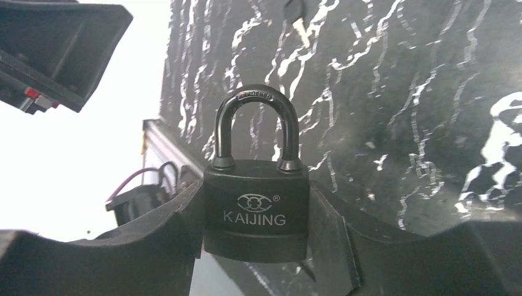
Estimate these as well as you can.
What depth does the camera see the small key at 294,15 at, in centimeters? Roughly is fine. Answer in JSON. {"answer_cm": 31}
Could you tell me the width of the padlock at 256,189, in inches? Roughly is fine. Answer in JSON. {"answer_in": 2}
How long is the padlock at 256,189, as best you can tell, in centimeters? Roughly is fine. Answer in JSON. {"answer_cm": 8}
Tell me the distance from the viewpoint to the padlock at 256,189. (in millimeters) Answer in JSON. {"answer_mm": 118}
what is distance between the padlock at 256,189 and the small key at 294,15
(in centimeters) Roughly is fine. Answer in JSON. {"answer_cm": 26}
